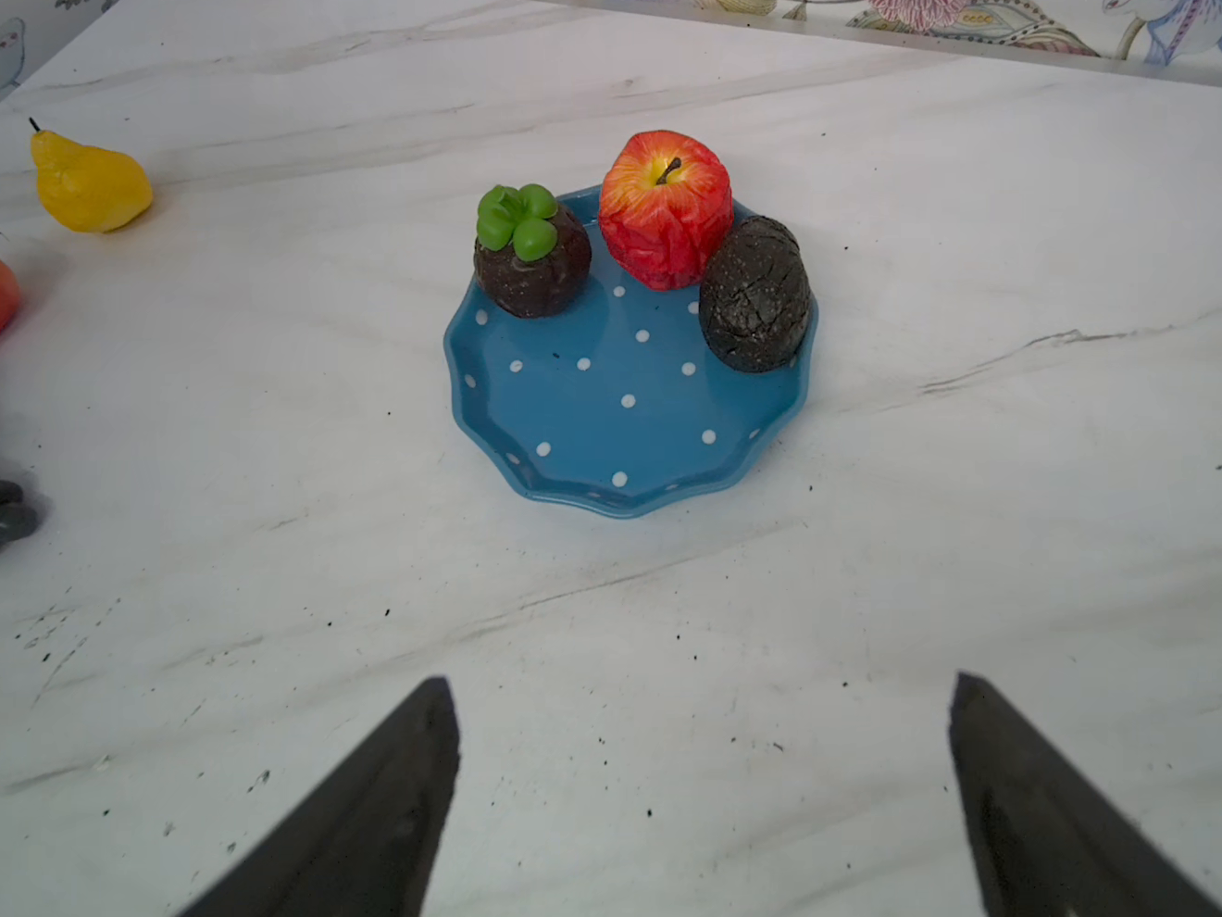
The dark avocado is the destination. Which way should the green-topped dark fruit at (528, 252) be pushed: left or right? Right
Tell me whether the red apple needs to go down or up in the image to reach the blue polka-dot fruit bowl at (622, 407). Down
Considering the gripper fingers open to 110 mm, is the dark avocado too wide to fit between them? (yes/no) No
As the camera sees it, how much left or right, up or down, and forward or back does the blue polka-dot fruit bowl at (622, 407) need to travel to get to the green-topped dark fruit at (528, 252)? Left: 45 mm / up: 72 mm / back: 15 mm
